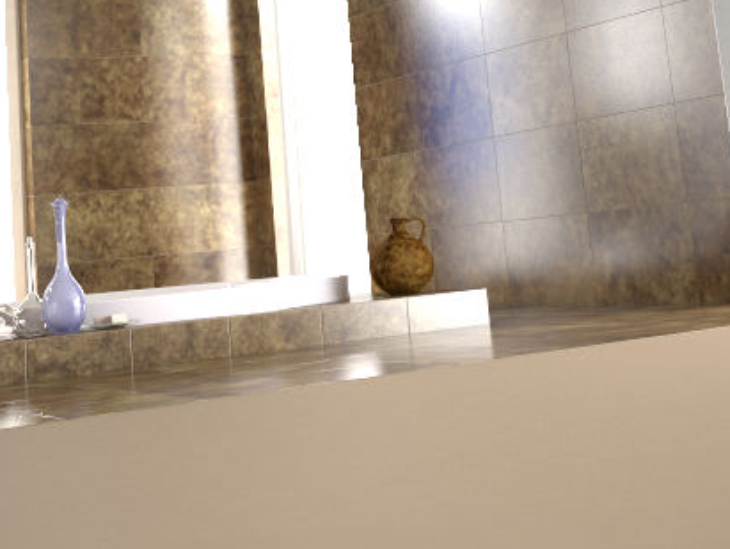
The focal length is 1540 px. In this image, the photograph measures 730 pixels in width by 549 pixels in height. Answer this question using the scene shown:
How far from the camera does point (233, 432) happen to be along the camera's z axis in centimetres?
291

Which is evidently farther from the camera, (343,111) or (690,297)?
(343,111)

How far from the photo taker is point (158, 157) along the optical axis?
8425 mm

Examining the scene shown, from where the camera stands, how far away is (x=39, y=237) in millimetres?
8099

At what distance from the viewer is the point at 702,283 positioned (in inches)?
220

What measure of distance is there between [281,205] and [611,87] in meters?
3.02

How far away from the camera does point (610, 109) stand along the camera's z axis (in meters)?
5.94

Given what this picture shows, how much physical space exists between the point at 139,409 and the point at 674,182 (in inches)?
108

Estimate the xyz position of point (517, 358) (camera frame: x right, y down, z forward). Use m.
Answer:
(0.38, 0.20, 4.00)

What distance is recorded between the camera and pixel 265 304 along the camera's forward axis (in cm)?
534

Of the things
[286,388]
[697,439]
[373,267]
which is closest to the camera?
[697,439]

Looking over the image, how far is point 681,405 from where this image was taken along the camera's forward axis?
2673mm

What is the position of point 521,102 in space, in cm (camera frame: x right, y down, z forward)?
(65, -71, 644)

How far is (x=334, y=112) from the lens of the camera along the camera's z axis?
8.57 m

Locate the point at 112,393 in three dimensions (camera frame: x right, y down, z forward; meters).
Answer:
(-0.63, 0.28, 4.05)

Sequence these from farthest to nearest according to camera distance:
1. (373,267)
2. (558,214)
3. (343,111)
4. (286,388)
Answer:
(343,111)
(558,214)
(373,267)
(286,388)

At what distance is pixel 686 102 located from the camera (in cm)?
555

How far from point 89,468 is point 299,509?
2.29ft

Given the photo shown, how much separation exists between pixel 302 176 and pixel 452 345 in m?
3.57

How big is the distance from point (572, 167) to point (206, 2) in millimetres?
3148

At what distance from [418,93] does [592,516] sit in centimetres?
548

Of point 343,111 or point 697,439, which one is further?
point 343,111

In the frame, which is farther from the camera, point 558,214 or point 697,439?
point 558,214
